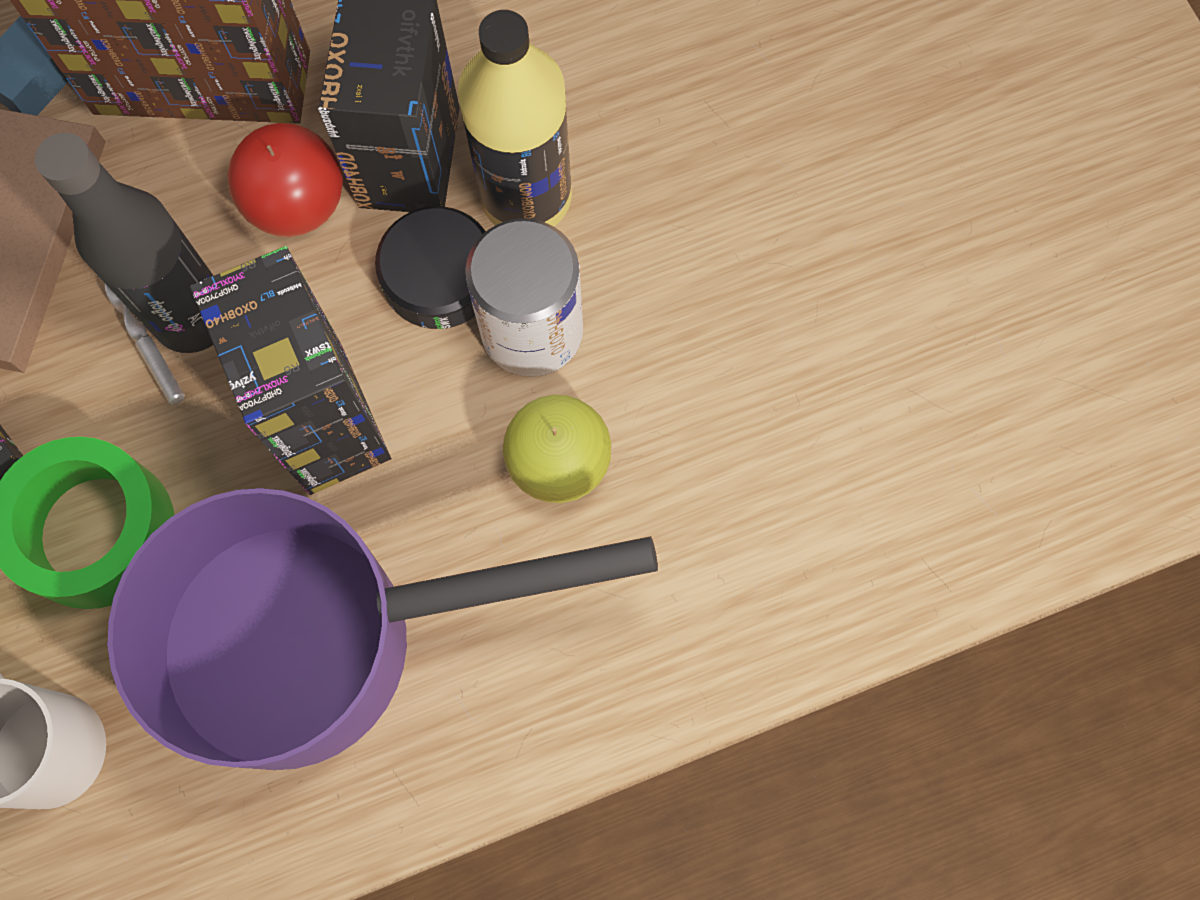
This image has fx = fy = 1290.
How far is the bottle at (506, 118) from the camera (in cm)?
83.5
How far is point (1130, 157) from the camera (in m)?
0.973
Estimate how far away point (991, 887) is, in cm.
170.4
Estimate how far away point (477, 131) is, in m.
0.832
